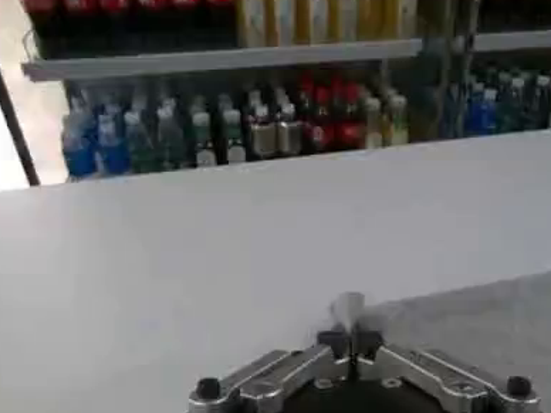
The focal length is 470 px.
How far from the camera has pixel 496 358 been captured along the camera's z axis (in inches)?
8.15

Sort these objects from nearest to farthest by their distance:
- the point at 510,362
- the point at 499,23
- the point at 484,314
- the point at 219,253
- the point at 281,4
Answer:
the point at 510,362 < the point at 484,314 < the point at 219,253 < the point at 281,4 < the point at 499,23

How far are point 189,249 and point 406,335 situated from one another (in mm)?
145

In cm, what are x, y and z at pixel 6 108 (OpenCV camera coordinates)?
(-52.6, -19.2, 98.1)

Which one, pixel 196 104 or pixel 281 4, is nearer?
pixel 281 4

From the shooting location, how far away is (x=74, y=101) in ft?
4.259

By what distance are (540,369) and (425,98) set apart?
1.076m

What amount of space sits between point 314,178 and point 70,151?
35.98 inches

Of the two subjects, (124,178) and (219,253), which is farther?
(124,178)

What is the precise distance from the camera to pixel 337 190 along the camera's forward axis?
0.354m

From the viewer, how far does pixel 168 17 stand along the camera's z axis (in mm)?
1047

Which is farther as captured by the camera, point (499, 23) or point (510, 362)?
point (499, 23)

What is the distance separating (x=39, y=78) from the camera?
1052 millimetres

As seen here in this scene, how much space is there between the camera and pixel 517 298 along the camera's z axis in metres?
0.241

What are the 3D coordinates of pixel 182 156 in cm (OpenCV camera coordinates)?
(-22.4, -12.0, 118.1)

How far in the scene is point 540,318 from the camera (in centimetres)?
22.7

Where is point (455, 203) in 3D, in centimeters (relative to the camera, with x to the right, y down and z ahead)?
(13.1, -0.2, 32.9)

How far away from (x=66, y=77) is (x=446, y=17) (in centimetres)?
83.7

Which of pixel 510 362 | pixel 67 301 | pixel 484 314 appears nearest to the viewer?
pixel 510 362

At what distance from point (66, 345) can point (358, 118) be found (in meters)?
1.060

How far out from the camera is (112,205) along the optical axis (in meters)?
0.355

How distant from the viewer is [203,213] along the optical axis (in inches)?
13.22

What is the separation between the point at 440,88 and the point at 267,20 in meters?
0.433
